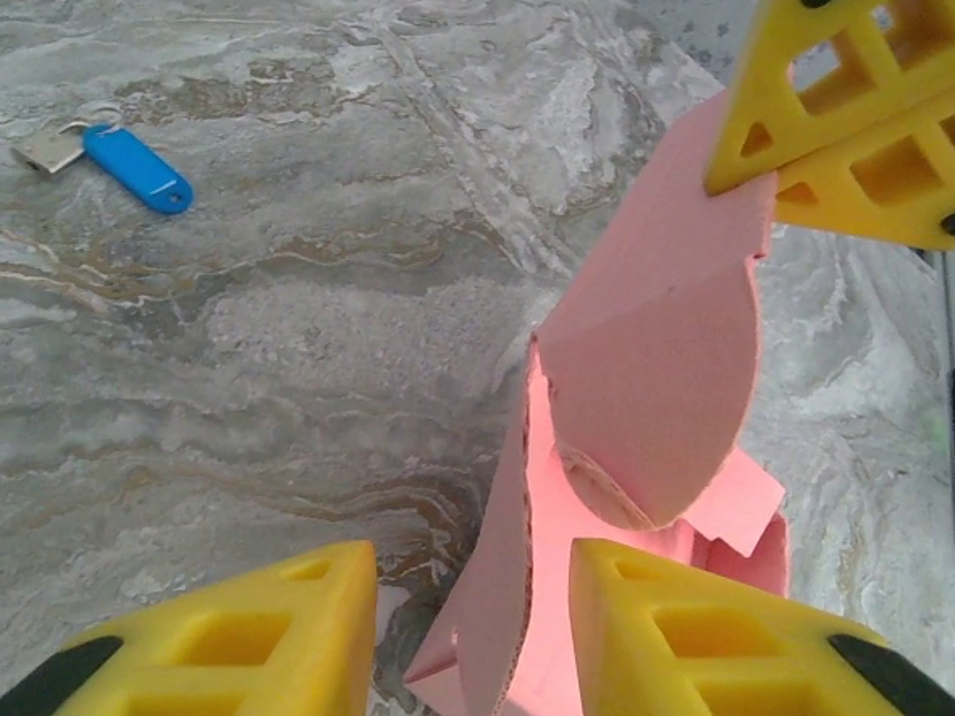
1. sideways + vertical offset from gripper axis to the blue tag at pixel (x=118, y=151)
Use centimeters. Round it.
The gripper should go 14 centimeters to the left and 3 centimeters up.
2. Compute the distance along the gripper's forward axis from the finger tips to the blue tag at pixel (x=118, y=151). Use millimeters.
195 millimeters more.
